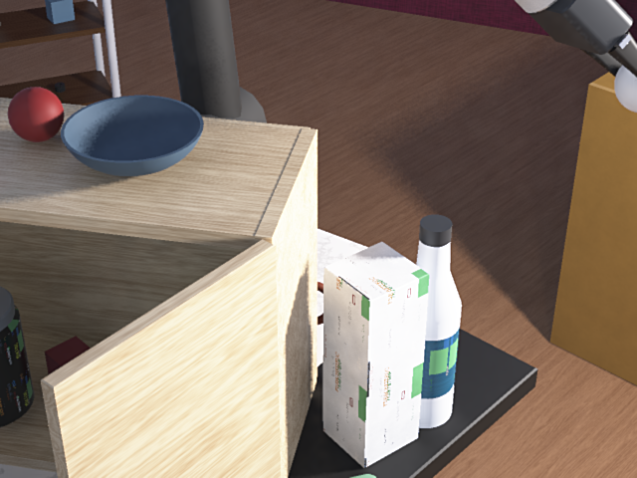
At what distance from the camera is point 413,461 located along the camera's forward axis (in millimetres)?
1111

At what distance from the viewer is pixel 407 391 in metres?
1.088

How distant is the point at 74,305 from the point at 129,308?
6.4 cm

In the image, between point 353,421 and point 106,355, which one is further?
point 353,421

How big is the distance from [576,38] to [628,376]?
1.496 metres

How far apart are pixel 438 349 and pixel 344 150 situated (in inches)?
85.98

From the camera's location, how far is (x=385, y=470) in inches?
43.33

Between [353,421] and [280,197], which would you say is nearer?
[280,197]

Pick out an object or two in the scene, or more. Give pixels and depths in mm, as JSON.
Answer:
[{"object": "bowl", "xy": [132, 134], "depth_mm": 1020}, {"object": "ball", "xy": [36, 115], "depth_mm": 987}]

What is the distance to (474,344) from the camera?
1.263 meters

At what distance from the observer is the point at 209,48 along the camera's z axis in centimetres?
123.8

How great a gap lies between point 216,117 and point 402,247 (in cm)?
159.7

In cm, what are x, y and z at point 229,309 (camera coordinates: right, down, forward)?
(-6.9, 5.4, 86.6)

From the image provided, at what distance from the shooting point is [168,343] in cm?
82.2

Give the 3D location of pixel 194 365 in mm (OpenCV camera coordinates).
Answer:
(-95, 97, 858)

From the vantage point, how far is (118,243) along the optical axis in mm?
1160

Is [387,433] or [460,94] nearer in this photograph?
[387,433]

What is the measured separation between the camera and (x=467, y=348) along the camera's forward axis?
49.49 inches
